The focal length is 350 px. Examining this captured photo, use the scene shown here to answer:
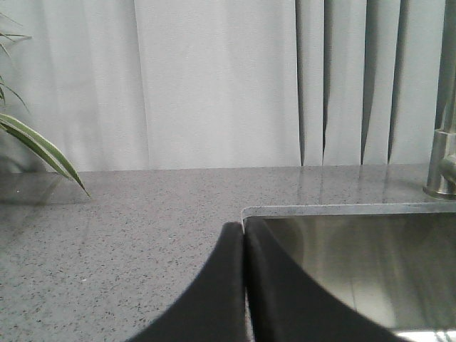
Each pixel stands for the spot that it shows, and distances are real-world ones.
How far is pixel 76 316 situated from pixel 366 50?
0.565 metres

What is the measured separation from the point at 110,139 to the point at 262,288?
59.9 cm

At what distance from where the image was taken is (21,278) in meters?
0.340

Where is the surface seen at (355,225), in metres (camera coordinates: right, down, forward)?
(0.174, 0.090, 0.457)

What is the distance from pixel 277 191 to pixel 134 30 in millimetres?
349

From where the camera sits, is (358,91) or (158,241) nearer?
(158,241)

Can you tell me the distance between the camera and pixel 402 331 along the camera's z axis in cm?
28.5

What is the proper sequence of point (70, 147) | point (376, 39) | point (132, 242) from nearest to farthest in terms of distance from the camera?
point (132, 242) < point (376, 39) < point (70, 147)

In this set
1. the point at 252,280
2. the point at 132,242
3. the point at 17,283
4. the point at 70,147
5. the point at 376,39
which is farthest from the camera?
the point at 70,147

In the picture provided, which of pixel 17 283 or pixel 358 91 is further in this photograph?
pixel 358 91

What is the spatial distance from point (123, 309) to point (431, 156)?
453 millimetres

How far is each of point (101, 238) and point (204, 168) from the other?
27.4 cm

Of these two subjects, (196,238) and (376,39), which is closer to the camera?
(196,238)

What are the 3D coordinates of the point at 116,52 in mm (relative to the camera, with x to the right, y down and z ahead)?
(-171, -172, 590)

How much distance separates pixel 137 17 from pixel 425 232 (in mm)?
519

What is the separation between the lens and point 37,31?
0.597 meters

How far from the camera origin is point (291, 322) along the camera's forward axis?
0.063 m

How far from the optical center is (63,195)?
1.764 feet

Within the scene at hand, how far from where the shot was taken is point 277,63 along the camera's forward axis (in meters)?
0.600

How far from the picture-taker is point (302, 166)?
0.643 m

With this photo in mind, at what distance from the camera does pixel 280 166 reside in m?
0.651

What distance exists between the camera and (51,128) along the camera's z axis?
2.111 feet

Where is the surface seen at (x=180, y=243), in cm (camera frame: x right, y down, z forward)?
(-4.4, 9.9, 39.4)
